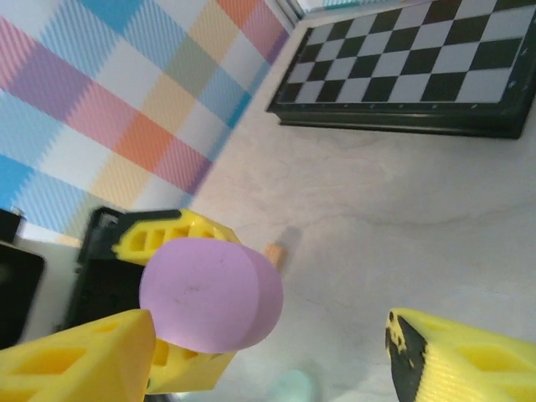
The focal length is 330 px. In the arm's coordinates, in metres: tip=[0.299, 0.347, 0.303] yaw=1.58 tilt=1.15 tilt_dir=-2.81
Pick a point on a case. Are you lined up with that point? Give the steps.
Case: at (210, 293)
Where the gripper would land if lowered vertically: (459, 387)
Gap right in the picture ≈ -0.027 m
Gap up in the picture ≈ 0.015 m
Picture right, in the arm's axes = (cos(yaw), sin(yaw)) = (cos(1.58), sin(1.58)) = (-0.009, 1.000)
Picture up, in the arm's axes = (-sin(yaw), cos(yaw)) = (-1.000, -0.009)
Move = gap right * picture right + gap up * picture up = -0.027 * (-0.009, 1.000) + 0.015 * (-1.000, -0.009) = (-0.015, -0.027) m
New position = tip + move = (0.299, 0.347) + (-0.015, -0.027) = (0.284, 0.320) m
Distance to move = sqrt((-0.015)^2 + (-0.027)^2) = 0.031 m
Lined up (within 0.02 m)? 0.031 >= 0.02, so no
